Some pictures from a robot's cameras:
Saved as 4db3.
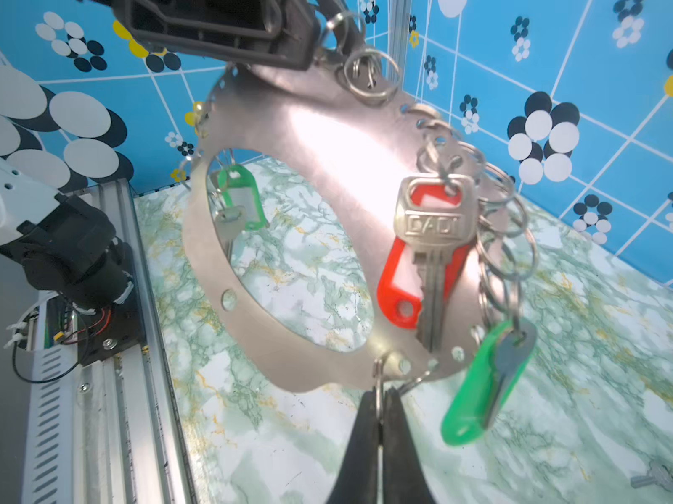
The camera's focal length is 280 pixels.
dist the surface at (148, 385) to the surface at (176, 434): 72 mm
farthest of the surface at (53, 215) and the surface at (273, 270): The surface at (273, 270)
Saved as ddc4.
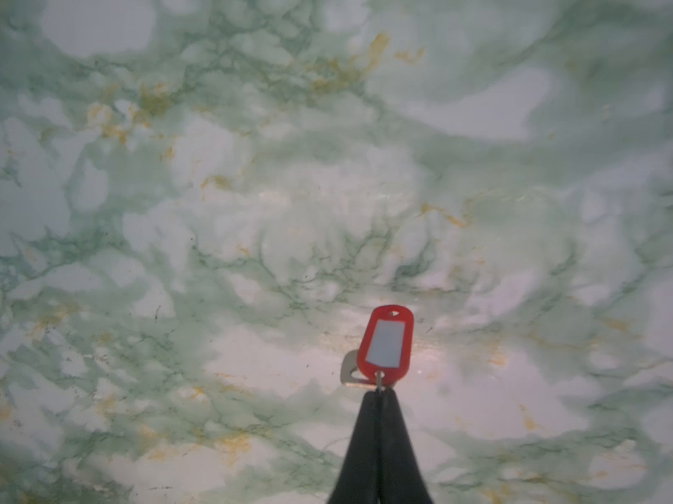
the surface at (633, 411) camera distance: 134 mm
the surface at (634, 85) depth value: 104 mm
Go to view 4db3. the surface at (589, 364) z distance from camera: 349 mm
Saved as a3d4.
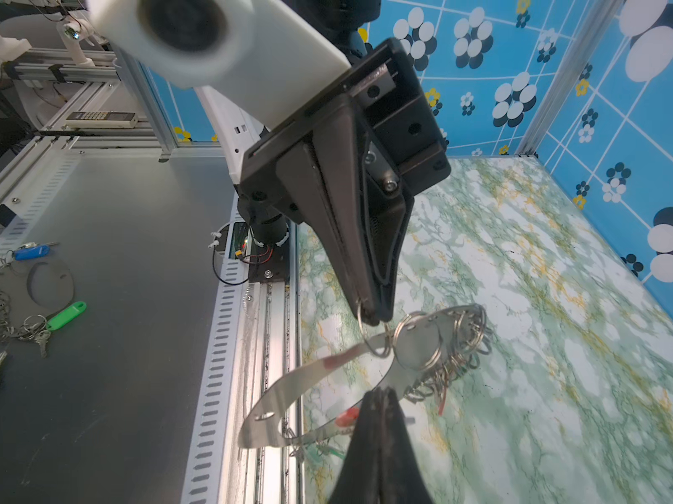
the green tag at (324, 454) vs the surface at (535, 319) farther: The surface at (535, 319)
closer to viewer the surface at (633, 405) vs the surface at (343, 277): The surface at (343, 277)
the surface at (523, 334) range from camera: 522 mm
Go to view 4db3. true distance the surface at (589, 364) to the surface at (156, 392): 558 mm
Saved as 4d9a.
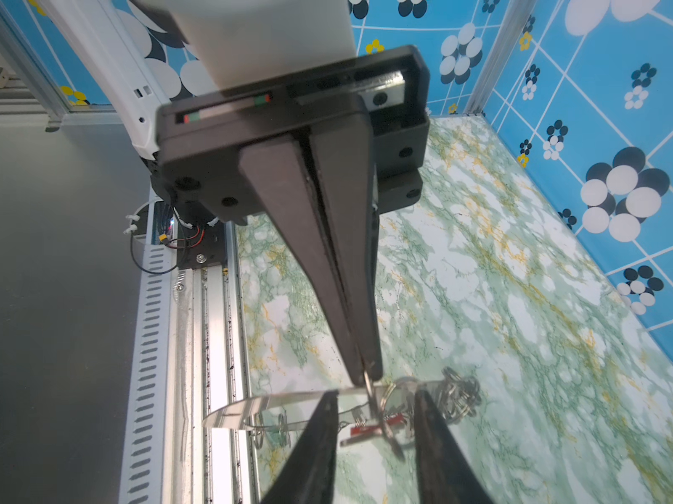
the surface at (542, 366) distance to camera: 428 mm
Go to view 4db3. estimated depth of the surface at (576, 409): 316 mm
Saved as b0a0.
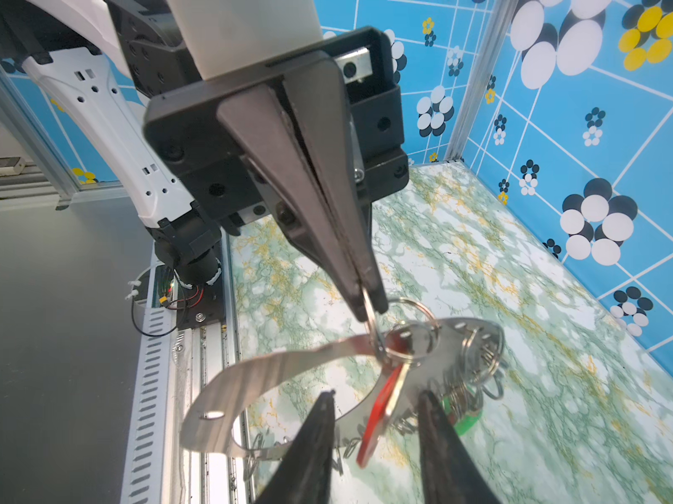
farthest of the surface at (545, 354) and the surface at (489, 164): The surface at (489, 164)
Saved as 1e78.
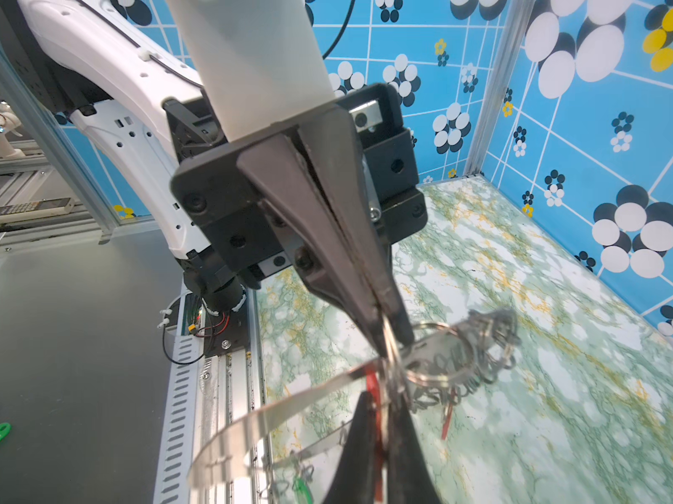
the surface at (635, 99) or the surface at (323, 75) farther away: The surface at (635, 99)
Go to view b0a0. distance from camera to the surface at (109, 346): 481 mm
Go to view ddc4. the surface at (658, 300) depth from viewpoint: 119 mm
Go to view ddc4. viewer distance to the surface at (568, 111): 115 mm
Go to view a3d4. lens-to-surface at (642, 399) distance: 438 mm
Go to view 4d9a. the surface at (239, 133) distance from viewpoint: 96 mm
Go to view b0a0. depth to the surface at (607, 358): 476 mm
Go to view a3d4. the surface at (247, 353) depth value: 507 mm
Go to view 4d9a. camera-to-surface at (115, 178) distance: 567 mm
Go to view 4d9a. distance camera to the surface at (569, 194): 608 mm
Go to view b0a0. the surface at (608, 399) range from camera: 432 mm
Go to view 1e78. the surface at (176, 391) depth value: 469 mm
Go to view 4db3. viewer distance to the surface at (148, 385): 379 mm
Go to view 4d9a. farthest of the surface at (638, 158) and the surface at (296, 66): The surface at (638, 158)
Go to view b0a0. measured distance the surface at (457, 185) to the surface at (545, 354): 479 mm
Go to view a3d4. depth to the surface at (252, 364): 493 mm
